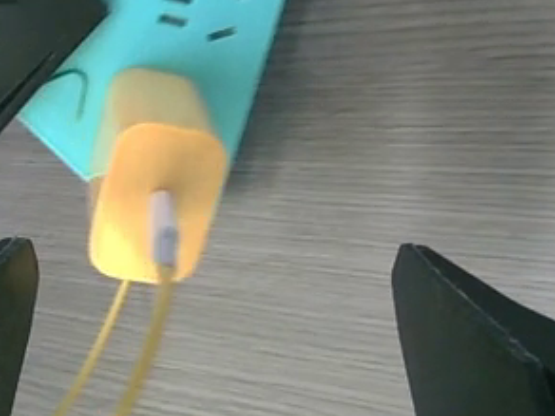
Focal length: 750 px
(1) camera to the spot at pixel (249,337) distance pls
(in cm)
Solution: 26.4 centimeters
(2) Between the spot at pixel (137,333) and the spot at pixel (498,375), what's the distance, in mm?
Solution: 208 millimeters
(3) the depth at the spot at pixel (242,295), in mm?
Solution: 261 millimeters
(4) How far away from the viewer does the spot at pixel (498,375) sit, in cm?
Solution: 9.6 centimeters
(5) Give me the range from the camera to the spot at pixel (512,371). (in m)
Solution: 0.092 meters
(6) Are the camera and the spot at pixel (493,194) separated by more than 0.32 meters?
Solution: no
